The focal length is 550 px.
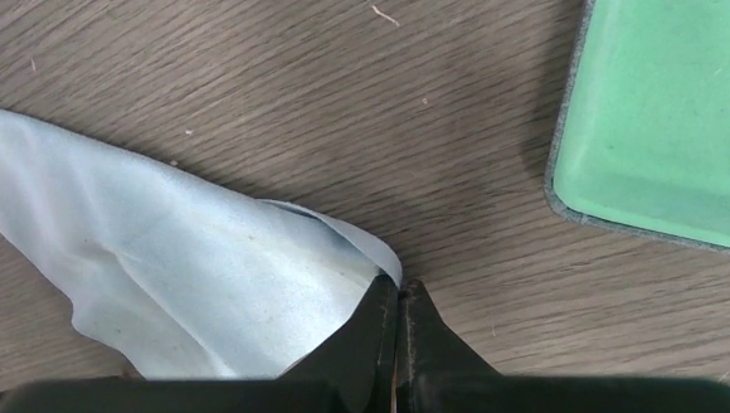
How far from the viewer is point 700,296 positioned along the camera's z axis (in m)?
0.128

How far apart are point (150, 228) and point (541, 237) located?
0.117 meters

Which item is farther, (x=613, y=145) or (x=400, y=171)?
(x=400, y=171)

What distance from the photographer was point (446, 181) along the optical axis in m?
0.140

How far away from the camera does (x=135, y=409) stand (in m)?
0.034

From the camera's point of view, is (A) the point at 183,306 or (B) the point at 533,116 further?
(A) the point at 183,306

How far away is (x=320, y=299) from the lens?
16.3cm

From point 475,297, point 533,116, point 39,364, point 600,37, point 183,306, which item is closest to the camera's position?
point 600,37

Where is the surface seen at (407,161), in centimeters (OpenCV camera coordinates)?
(1.1, -1.2, 14.2)

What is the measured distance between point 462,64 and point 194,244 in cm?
9.7

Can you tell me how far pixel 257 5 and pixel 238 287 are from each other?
0.082 m

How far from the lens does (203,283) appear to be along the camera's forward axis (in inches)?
6.87

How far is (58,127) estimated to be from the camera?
175 mm

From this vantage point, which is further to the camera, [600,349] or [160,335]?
[160,335]

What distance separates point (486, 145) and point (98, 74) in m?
0.113

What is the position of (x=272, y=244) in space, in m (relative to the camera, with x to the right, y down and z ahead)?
(-0.026, 0.011, 0.160)

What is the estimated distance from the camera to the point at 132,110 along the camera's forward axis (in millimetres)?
164

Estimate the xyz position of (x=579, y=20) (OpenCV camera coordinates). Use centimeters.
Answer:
(4.7, -4.1, 11.7)

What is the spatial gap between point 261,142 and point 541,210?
0.078 m

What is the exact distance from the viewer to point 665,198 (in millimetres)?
116

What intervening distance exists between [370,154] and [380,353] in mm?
65

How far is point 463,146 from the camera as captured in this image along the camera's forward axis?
0.445 feet

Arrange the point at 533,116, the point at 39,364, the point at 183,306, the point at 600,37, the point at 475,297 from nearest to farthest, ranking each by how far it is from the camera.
the point at 600,37, the point at 533,116, the point at 475,297, the point at 183,306, the point at 39,364
